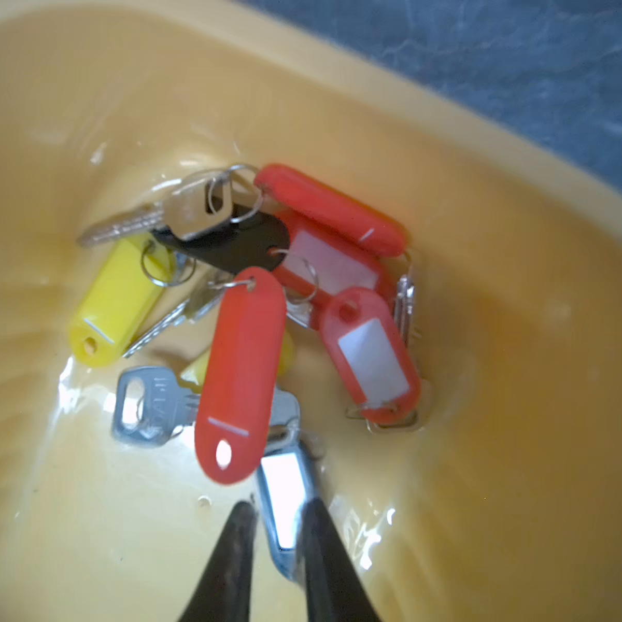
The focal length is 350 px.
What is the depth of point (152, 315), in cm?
12.5
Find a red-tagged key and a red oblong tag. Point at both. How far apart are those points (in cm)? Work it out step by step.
Red-tagged key: at (239, 385), depth ≈ 8.7 cm
Red oblong tag: at (294, 188), depth ≈ 10.0 cm
Gap in the image plane ≈ 5.2 cm
Depth gap = 10.0 - 8.7 = 1.3 cm
Total distance = √(gap in the image plane² + depth gap²) = √(5.2² + 1.3²) = 5.4 cm
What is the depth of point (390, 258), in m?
0.111
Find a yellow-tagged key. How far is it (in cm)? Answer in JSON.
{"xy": [121, 296], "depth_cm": 12.0}
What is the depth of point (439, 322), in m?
0.117
